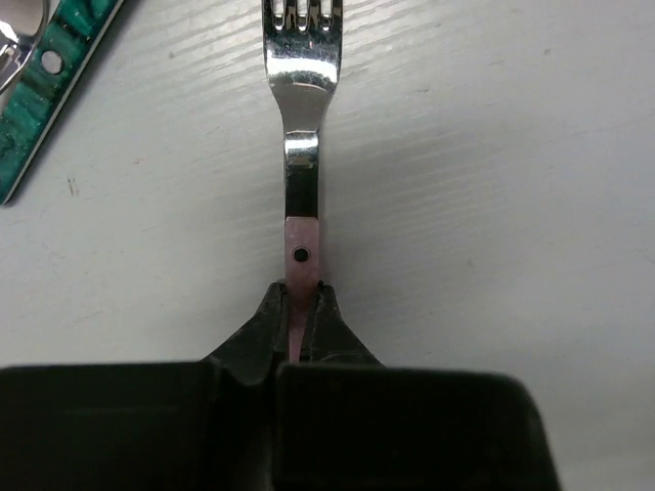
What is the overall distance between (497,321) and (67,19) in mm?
175

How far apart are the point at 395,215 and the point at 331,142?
3.4cm

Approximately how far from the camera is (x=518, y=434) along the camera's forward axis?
3.0cm

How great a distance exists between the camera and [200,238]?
145 mm

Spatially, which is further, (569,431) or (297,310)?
(569,431)

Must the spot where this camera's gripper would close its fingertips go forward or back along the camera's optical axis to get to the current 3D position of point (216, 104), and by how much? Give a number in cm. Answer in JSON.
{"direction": "back", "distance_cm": 2.0}

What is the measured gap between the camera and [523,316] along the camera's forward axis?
0.504 ft

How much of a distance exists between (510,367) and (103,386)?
16.4 cm

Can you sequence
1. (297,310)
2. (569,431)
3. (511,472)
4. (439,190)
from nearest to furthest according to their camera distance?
(511,472)
(297,310)
(439,190)
(569,431)

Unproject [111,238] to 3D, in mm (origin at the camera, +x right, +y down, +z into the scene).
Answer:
(-76, -4, 145)

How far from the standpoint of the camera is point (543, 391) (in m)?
0.165

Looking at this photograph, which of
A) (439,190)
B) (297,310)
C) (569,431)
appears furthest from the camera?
(569,431)

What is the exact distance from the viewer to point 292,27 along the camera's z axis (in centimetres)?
11.8

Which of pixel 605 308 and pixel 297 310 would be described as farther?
pixel 605 308

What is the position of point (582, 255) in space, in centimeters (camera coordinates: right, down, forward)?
(9.6, 0.2, 14.5)

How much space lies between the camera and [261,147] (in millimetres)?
134

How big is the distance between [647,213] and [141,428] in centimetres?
17.2

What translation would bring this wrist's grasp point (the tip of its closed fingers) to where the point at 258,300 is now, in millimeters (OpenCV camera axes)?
(-18, 2, 3)

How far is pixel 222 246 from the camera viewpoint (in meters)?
0.145

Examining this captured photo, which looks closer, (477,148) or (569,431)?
(477,148)

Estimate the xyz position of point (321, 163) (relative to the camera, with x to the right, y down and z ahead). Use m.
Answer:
(0.001, -0.029, 0.136)

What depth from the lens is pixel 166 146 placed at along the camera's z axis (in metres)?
0.134

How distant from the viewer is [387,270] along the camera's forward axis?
5.83 inches

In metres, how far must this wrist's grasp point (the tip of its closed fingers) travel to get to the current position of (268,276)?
0.015

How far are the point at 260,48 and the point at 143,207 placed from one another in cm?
6.7

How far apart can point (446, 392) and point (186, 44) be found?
0.129 m

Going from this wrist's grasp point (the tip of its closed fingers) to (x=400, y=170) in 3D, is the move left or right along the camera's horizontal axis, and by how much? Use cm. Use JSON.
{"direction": "right", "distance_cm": 3.3}
